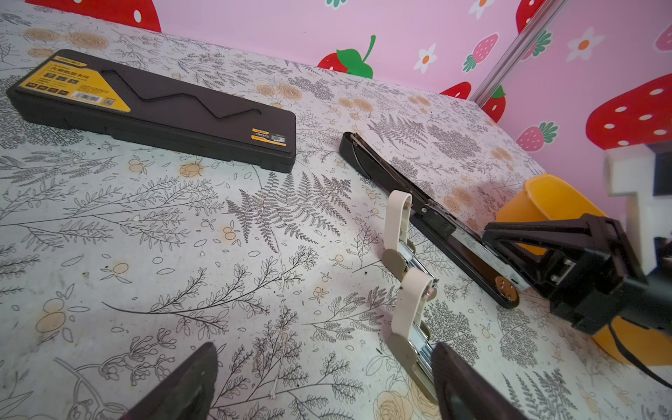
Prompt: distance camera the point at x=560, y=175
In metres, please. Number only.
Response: 0.600

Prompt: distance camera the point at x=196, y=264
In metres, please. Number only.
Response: 0.192

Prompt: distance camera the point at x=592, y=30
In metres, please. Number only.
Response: 0.540

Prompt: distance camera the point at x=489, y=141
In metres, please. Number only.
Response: 0.567

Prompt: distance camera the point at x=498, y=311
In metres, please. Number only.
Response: 0.269

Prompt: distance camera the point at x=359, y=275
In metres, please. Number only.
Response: 0.235

